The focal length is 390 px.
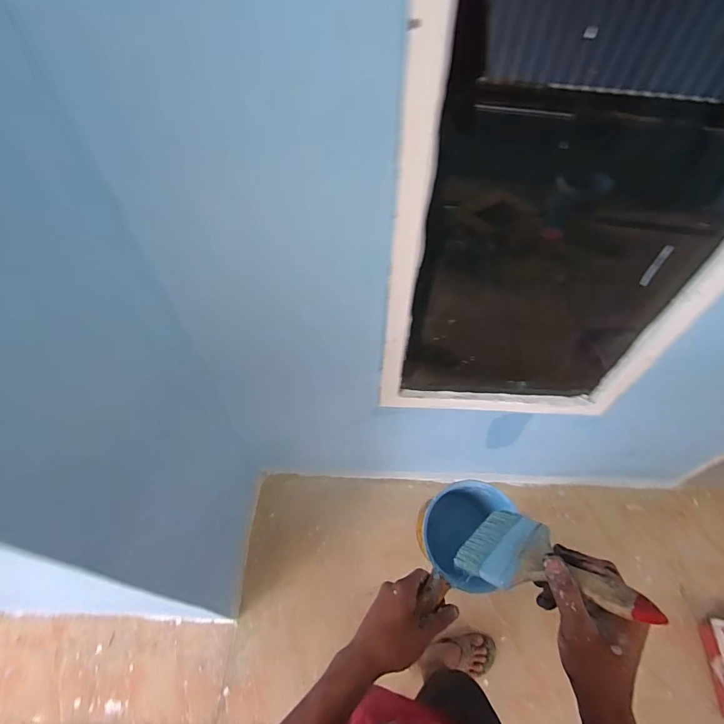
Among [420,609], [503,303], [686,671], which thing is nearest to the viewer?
[420,609]

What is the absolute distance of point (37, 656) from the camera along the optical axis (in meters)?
1.274

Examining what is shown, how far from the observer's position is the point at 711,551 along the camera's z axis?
4.573 feet

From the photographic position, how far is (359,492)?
5.038 ft

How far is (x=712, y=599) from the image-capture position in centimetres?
133.5

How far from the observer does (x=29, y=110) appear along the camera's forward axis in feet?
1.871

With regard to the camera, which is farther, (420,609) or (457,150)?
(457,150)

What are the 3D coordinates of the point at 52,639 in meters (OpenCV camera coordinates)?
(-1.029, 0.921, 1.302)

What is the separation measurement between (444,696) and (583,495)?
989mm

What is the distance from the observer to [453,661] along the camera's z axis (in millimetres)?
1175

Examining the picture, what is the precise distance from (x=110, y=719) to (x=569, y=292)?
266.5cm

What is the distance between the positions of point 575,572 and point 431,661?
102.6 centimetres

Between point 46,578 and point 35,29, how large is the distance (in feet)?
5.325

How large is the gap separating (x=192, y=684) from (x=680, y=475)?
6.079ft

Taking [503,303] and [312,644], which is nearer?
[312,644]

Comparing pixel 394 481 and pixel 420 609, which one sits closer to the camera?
pixel 420 609

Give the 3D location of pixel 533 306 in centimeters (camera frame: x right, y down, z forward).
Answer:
(103.2, -33.3, 235.8)

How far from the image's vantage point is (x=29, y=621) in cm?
132.1

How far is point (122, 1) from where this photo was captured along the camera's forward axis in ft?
2.011

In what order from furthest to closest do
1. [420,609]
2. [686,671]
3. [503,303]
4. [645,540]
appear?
[503,303]
[645,540]
[686,671]
[420,609]

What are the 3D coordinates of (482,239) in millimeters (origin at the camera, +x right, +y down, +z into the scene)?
(706, -714, 2290)

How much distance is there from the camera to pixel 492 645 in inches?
50.18

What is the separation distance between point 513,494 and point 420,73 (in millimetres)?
1520
